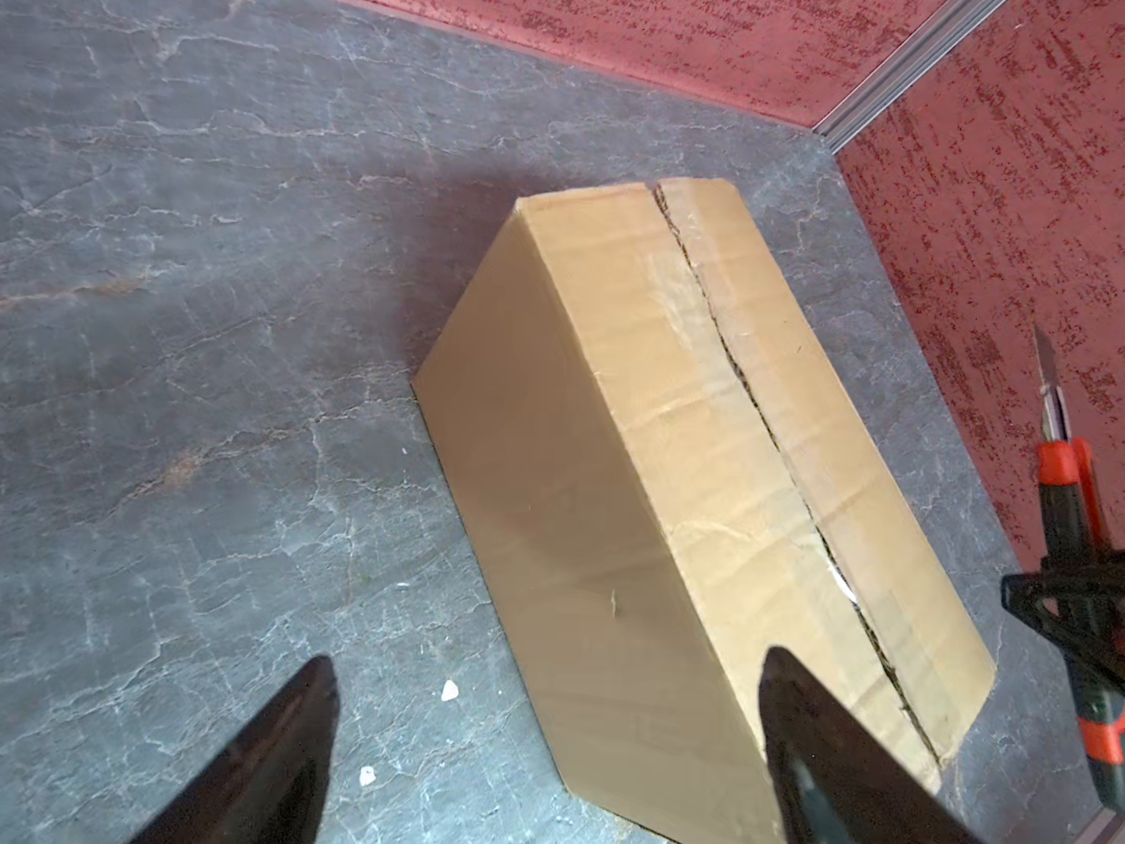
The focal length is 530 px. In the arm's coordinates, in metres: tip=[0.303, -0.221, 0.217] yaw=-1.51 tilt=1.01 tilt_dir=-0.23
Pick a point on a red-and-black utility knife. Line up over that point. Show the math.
Red-and-black utility knife: pixel (1064, 480)
Spot straight below the gripper: (362, 679)
Offset right in the image ~ 0.260 m
Offset up in the image ~ 0.071 m
Image right, in the arm's axes = (cos(yaw), sin(yaw)) = (cos(-1.51), sin(-1.51)) = (0.061, -0.998)
Image up, in the arm's axes = (-sin(yaw), cos(yaw)) = (0.998, 0.061)
Move = offset right * image right + offset up * image up = 0.260 * (0.061, -0.998) + 0.071 * (0.998, 0.061) = (0.087, -0.255) m
New position = tip + move = (0.303, -0.221) + (0.087, -0.255) = (0.390, -0.476) m
Distance to move = sqrt(0.087**2 + (-0.255)**2) = 0.269 m
Already lined up (within 0.02 m)? 0.269 >= 0.02, so no
